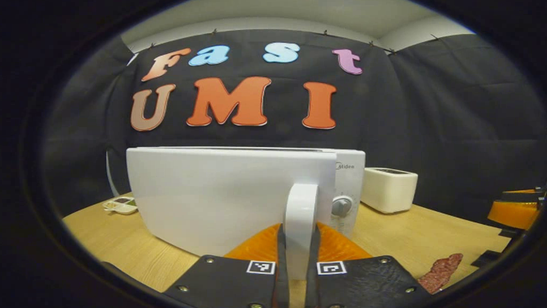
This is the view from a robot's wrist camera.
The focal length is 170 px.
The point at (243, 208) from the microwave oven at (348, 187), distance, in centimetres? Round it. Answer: 18 centimetres.
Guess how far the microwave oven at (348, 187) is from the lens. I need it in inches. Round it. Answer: 10 inches.
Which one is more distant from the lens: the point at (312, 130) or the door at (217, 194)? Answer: The point at (312, 130).
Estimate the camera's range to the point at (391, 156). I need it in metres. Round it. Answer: 0.83 metres.
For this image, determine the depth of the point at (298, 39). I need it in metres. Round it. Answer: 0.82 metres.
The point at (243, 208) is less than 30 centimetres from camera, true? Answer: Yes.
